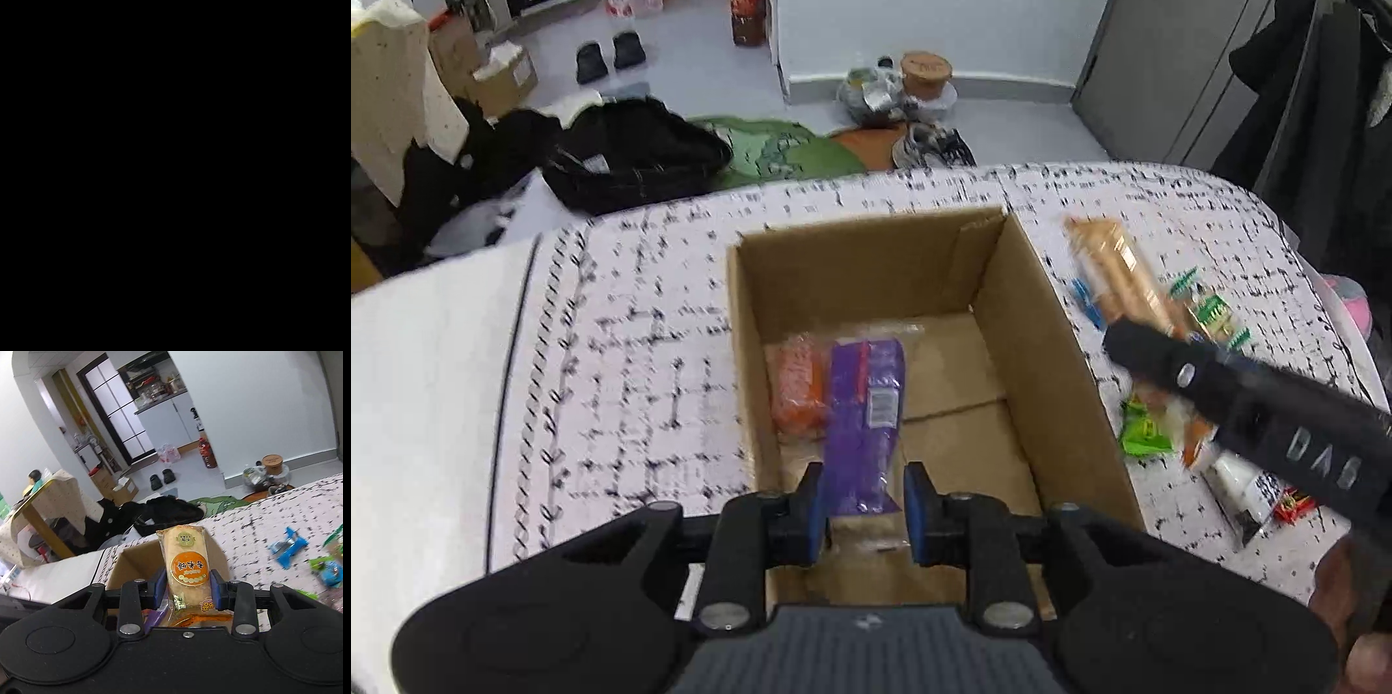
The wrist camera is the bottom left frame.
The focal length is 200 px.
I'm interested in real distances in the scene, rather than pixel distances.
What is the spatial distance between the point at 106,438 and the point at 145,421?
980 mm

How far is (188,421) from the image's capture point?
7.174 ft

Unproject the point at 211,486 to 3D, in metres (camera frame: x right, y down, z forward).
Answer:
(0.309, -0.282, 1.494)

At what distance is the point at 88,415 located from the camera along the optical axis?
8.718ft

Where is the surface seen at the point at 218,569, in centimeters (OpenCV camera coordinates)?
(6.0, 6.1, 24.4)

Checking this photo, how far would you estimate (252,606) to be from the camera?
68 mm

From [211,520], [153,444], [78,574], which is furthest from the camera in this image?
[153,444]

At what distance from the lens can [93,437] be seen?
2698 mm

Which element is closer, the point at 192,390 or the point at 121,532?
the point at 192,390

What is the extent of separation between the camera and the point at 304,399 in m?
0.854

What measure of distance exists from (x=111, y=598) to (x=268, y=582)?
240 mm

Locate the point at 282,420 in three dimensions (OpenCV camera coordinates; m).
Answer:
(0.705, -0.673, 0.999)

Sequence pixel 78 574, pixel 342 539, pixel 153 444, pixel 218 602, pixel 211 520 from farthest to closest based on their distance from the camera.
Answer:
pixel 153 444 → pixel 78 574 → pixel 211 520 → pixel 342 539 → pixel 218 602

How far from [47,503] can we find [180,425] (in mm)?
1807

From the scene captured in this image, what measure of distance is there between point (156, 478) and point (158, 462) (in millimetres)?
807

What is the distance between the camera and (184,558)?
138 mm

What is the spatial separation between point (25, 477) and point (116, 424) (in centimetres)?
187.5

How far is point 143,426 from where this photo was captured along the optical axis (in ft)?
7.564

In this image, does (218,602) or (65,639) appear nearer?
(65,639)

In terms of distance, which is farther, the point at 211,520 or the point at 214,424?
the point at 214,424

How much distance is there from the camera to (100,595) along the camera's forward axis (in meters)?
0.082

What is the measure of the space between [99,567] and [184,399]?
2210mm

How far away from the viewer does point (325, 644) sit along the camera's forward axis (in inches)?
1.41
